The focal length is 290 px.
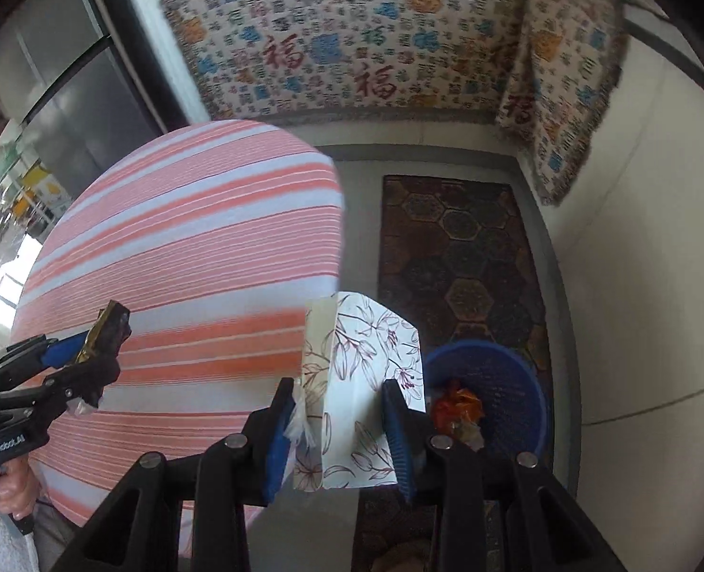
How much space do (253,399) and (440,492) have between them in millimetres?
197

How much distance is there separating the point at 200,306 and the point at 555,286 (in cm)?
88.1

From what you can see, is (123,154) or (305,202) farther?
(123,154)

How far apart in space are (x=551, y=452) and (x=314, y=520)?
0.61 metres

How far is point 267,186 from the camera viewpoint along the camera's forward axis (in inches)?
13.57

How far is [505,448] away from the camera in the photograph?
1.445ft

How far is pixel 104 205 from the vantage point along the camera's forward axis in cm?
39.5

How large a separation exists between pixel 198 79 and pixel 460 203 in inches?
38.27

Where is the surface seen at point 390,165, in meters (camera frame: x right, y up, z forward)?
(0.147, 0.455, 1.037)

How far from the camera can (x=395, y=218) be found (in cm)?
90.8

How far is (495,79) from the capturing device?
2.131ft

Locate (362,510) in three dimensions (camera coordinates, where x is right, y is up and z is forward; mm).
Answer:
(30, -497, 514)

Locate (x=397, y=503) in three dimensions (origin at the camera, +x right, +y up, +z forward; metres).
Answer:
(0.108, -0.481, 0.515)

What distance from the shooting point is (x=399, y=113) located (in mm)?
822

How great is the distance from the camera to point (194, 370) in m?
0.24

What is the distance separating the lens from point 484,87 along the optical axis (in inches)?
27.00

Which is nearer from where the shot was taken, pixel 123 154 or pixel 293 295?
pixel 293 295

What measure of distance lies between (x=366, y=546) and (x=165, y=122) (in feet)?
4.57

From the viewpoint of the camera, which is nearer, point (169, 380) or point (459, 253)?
point (169, 380)

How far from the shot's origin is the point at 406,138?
36.07 inches

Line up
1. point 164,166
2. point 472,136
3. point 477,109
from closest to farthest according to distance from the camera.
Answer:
point 164,166 → point 477,109 → point 472,136

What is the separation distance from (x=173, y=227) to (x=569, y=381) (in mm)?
909

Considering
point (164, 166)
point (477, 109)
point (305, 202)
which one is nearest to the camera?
point (305, 202)
